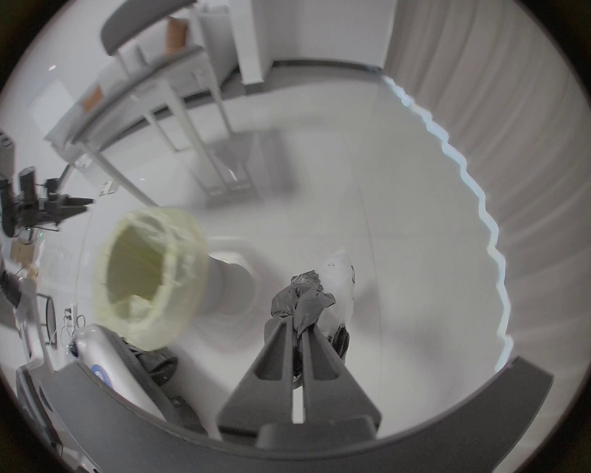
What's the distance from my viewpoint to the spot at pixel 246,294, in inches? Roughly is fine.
Approximately 16 in.
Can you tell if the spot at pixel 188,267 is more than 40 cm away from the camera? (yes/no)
No.
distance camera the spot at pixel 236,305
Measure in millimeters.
Approximately 408 mm.
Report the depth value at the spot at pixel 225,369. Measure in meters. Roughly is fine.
Approximately 0.34 m.
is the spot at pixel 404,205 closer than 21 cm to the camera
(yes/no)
No.
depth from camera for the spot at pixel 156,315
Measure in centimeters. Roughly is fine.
Approximately 17 cm.
